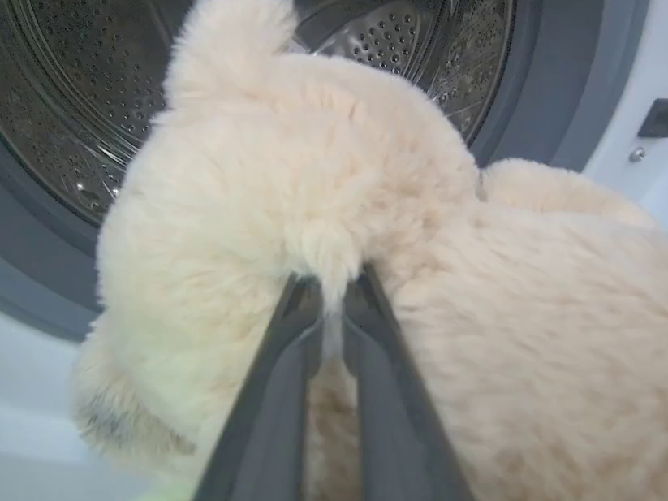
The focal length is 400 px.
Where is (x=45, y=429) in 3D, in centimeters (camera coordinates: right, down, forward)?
(-17.4, 10.8, 24.2)

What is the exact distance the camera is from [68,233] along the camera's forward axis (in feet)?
0.774

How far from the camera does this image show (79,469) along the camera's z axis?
0.255 metres

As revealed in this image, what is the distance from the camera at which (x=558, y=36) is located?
19.1 cm

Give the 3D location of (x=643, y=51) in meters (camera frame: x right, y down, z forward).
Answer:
(0.155, -0.099, 0.183)

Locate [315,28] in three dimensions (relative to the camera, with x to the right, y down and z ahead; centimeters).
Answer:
(-2.5, -28.8, 49.7)

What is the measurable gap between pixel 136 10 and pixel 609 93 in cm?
47.1

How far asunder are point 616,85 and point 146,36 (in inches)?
18.56

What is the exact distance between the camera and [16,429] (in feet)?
0.761

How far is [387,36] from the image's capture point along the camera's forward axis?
1.689 ft

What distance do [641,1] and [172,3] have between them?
45.6 centimetres

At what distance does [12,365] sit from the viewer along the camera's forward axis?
215 millimetres

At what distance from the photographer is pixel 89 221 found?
0.850ft

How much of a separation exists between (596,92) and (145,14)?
1.515 feet

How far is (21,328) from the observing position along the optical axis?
0.203m

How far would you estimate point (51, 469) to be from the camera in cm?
24.8

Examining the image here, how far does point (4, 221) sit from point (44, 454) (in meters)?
0.149
